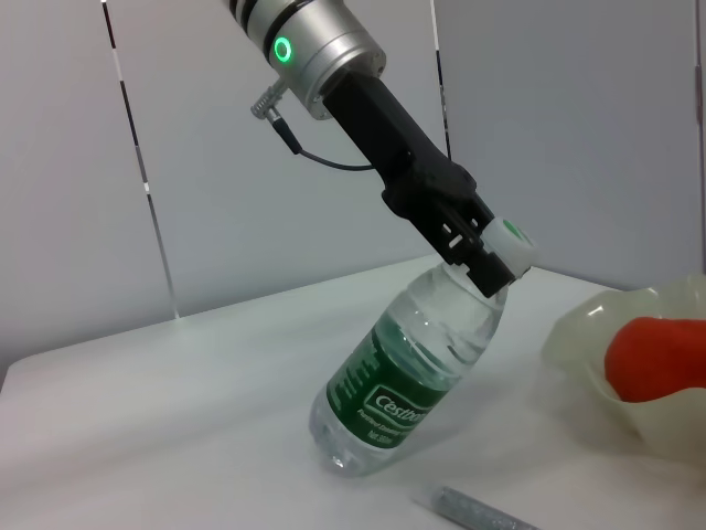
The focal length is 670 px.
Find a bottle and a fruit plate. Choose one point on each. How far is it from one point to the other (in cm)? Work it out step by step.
Bottle: at (437, 328), depth ≈ 37.4 cm
Fruit plate: at (670, 424), depth ≈ 35.9 cm
Gap in the image plane ≈ 13.1 cm
Depth gap = 37.4 - 35.9 = 1.5 cm
Straight-line distance = √(gap in the image plane² + depth gap²) = √(13.1² + 1.5²) = 13.2 cm
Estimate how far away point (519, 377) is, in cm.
52.5
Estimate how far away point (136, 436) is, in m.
0.525
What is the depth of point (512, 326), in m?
0.632
